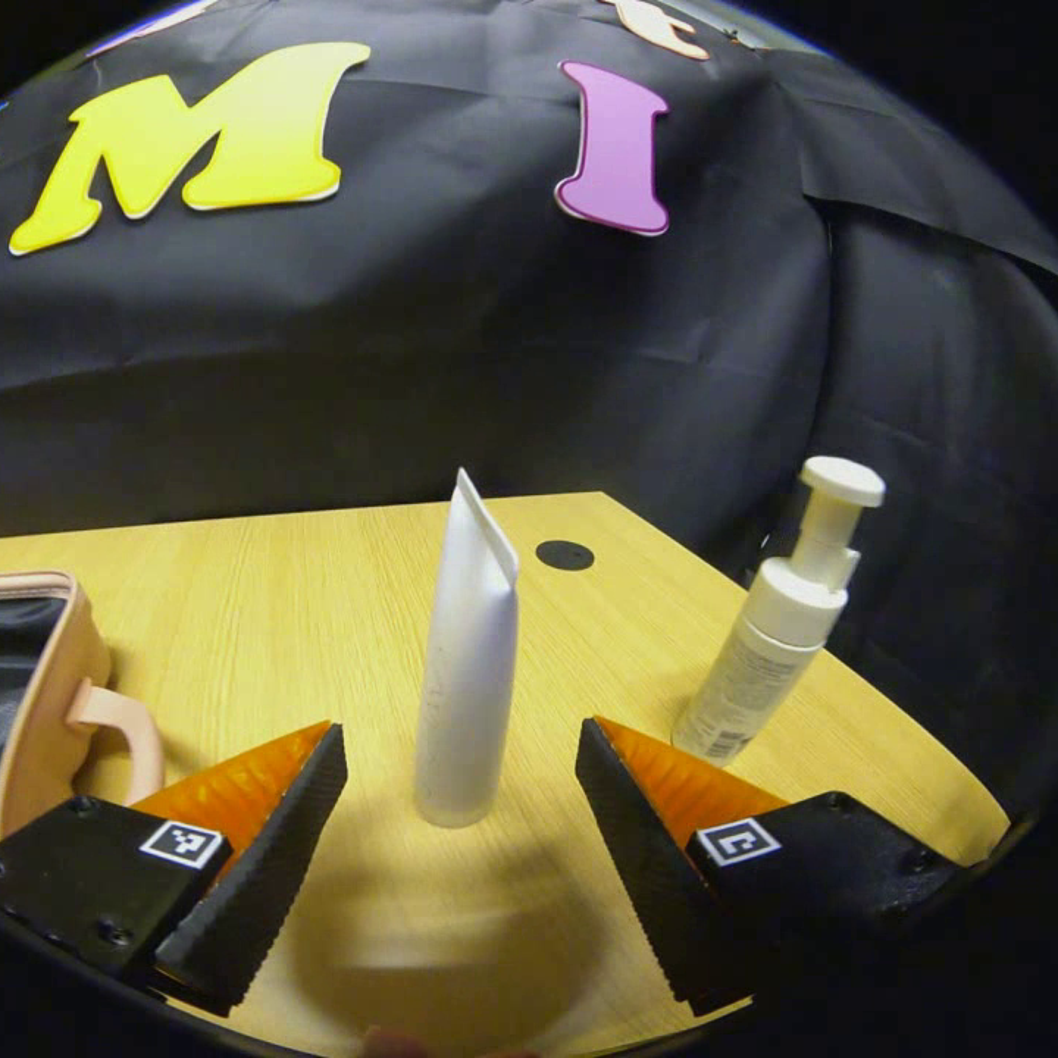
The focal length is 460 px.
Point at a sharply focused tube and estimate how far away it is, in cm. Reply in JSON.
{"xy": [466, 661], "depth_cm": 12.8}
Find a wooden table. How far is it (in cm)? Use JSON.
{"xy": [299, 617], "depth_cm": 30.0}
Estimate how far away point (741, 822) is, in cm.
6.5
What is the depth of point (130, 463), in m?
0.341
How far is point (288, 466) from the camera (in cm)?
40.6
